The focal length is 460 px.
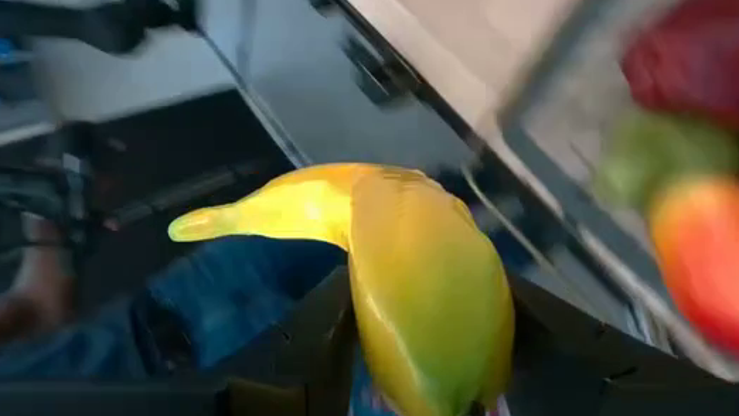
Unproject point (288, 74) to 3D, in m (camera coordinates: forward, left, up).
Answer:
(2.179, 0.388, 0.638)

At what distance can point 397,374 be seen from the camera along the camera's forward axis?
0.08m

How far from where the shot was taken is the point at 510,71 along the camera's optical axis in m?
0.38

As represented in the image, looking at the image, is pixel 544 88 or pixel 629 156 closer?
pixel 629 156

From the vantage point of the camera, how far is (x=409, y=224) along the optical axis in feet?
0.30

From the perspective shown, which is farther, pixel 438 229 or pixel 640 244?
pixel 640 244

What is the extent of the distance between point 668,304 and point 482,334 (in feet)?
1.19

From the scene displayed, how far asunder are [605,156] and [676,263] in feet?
0.23

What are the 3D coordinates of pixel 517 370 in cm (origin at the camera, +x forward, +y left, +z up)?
(8.3, -2.7, -3.0)

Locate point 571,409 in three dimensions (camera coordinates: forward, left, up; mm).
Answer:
(66, -29, -29)

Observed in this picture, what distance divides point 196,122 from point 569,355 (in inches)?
100.67

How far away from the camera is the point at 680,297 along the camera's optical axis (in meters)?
0.24

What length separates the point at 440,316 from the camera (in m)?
0.08

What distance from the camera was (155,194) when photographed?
6.985ft

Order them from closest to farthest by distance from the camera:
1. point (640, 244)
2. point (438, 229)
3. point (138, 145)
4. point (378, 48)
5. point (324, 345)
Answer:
point (324, 345)
point (438, 229)
point (640, 244)
point (378, 48)
point (138, 145)

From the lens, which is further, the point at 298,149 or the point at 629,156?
the point at 298,149

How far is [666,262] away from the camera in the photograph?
24.0 cm

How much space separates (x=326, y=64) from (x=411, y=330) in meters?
1.95

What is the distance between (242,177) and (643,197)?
2.23 metres

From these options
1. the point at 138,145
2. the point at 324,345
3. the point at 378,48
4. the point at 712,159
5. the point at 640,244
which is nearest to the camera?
the point at 324,345

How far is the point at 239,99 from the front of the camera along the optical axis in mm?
2562

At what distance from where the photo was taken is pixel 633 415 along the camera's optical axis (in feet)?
0.17

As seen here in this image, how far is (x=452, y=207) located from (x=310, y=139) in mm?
2211
